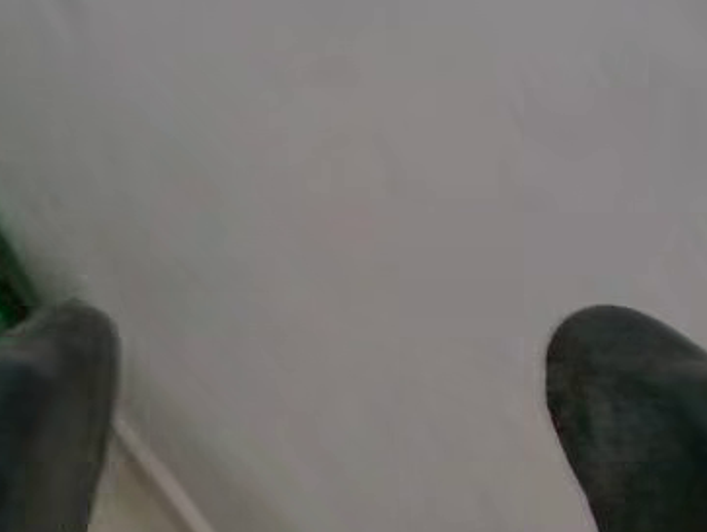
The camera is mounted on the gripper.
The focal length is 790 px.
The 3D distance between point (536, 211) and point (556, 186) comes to 1.0 centimetres.
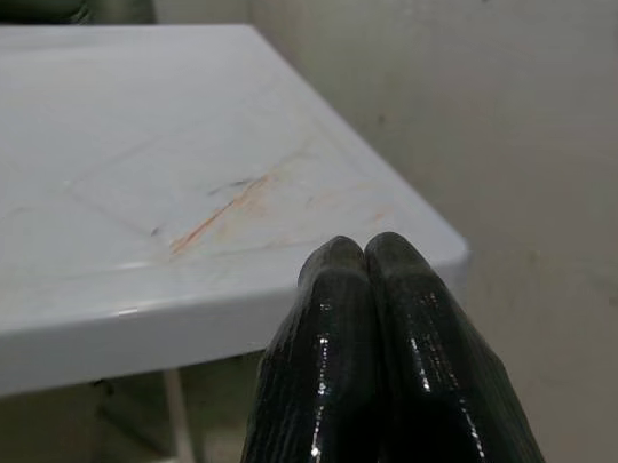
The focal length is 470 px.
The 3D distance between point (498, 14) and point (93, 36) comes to 68.6 centimetres.
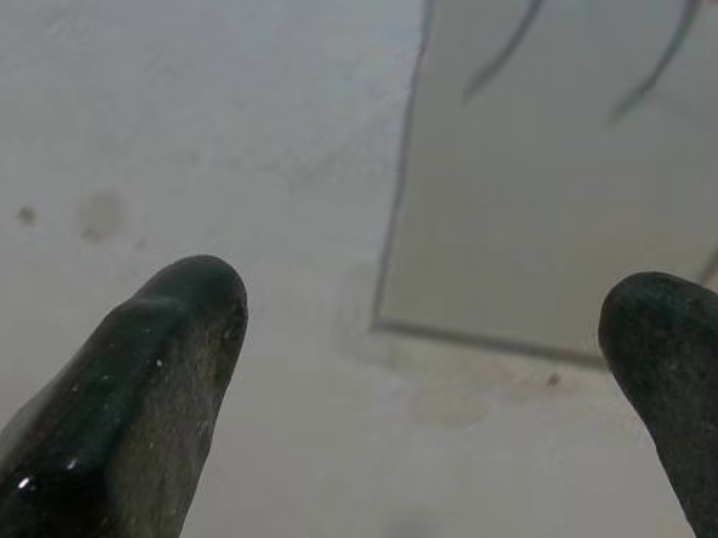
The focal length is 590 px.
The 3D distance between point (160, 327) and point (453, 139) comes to 20.1 centimetres.
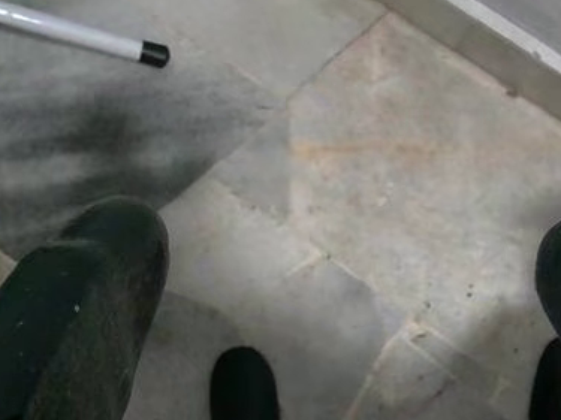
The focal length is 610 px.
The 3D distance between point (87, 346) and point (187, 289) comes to 59.5 centimetres.
